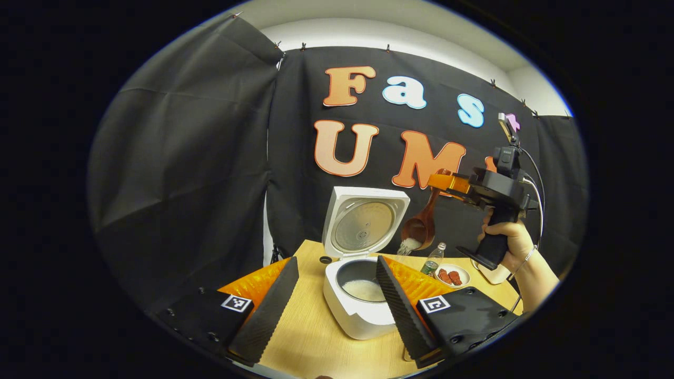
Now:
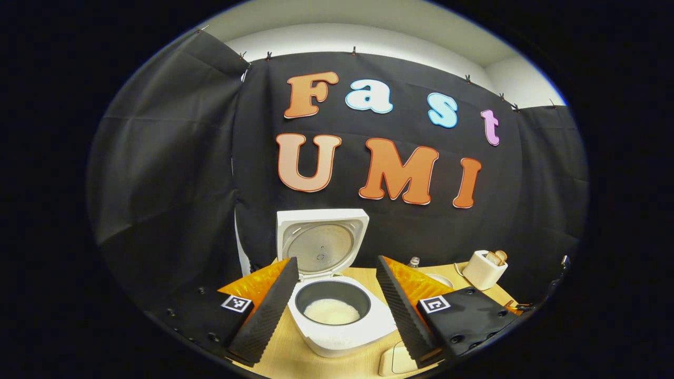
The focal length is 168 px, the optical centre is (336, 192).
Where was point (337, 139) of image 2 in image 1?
[375, 128]
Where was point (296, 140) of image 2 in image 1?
[334, 127]
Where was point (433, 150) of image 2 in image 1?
[461, 147]
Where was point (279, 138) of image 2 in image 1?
[317, 124]
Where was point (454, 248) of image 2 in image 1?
[474, 241]
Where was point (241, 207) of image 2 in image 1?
[273, 189]
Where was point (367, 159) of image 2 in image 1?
[401, 150]
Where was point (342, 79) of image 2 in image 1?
[378, 74]
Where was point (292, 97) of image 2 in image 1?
[331, 86]
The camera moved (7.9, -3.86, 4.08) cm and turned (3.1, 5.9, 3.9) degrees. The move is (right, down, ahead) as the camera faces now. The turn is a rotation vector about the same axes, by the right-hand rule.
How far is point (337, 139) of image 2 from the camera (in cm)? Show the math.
Same point in image 1: (375, 128)
Lens distortion: too large to triangulate
Estimated depth ≈ 72.8 cm
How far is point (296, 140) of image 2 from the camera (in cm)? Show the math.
Same point in image 1: (334, 127)
Lens distortion: too large to triangulate
Estimated depth ≈ 75.4 cm
